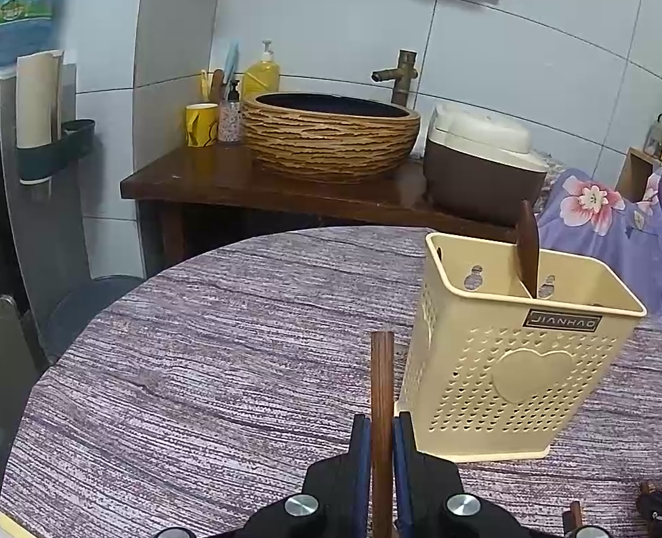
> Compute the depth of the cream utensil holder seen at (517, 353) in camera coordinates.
roughly 0.222 m
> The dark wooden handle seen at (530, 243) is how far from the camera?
roughly 0.247 m
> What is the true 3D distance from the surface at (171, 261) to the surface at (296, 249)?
roughly 0.445 m
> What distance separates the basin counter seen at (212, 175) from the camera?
roughly 0.806 m
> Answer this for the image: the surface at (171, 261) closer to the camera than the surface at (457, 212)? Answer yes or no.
no
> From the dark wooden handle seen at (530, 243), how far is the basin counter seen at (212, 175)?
roughly 0.692 m
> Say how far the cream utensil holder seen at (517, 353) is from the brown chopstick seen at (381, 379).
roughly 0.143 m
